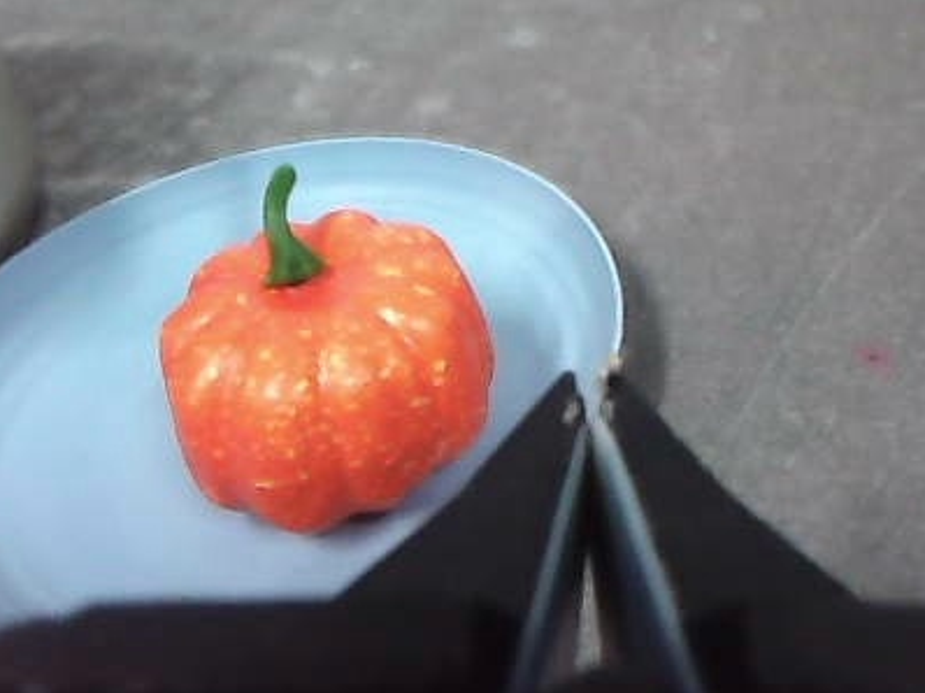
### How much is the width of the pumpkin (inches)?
Around 2.9 in, I'd say.

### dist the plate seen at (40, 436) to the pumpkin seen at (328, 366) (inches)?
My estimate is 4.7 in.

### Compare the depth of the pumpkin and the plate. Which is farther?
The plate, by depth.

